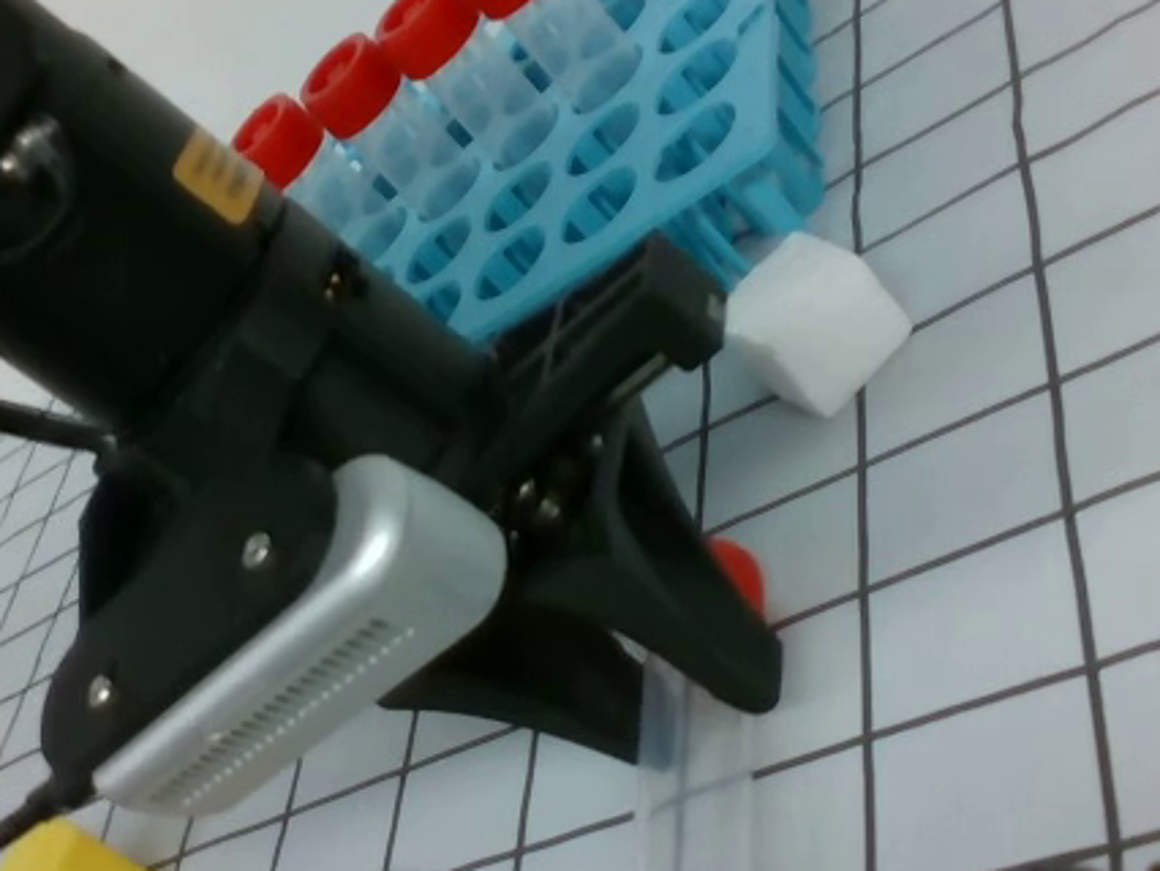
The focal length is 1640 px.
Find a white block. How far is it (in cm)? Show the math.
Location: (812, 319)
Opposite edges: (756, 266), (866, 376)
Size in pixels = √((866 − 756)² + (376 − 266)²) = 156 px
Physical size ≈ 3.8 cm
Depth = focal length × physical size ÷ size in pixels = 1640 × 3.8 ÷ 156 = 39.9 cm
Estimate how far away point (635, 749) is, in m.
0.351
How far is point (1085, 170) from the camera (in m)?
0.392
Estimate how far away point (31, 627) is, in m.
0.681
